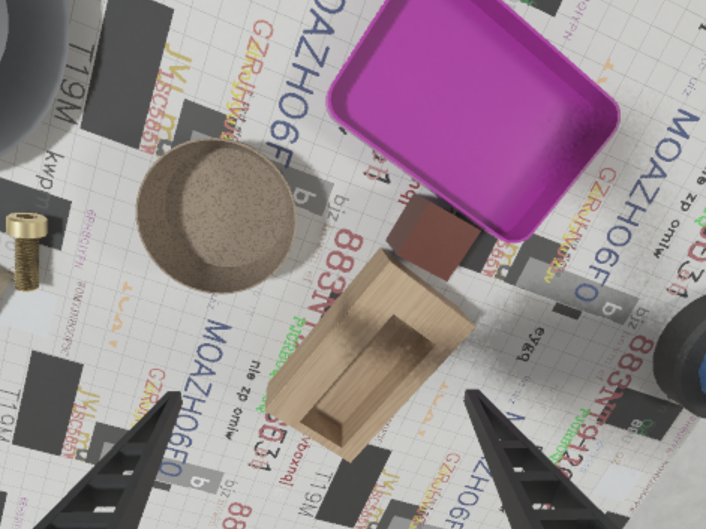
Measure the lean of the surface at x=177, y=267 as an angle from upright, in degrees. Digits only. 7
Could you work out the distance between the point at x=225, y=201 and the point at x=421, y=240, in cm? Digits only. 11
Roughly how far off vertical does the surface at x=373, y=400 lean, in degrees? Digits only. 3
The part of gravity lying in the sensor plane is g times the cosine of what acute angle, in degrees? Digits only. 71
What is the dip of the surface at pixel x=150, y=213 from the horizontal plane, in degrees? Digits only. 81
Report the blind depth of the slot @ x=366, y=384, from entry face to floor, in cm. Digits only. 2
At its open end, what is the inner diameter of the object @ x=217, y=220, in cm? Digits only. 8
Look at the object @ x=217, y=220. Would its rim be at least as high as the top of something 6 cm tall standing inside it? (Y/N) N
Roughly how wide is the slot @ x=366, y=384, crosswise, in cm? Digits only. 3
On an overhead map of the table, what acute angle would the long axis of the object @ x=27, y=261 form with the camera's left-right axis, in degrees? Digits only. 78
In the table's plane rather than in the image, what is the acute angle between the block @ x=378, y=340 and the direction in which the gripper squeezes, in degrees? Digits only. 52
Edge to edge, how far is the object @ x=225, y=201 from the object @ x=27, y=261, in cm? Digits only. 6
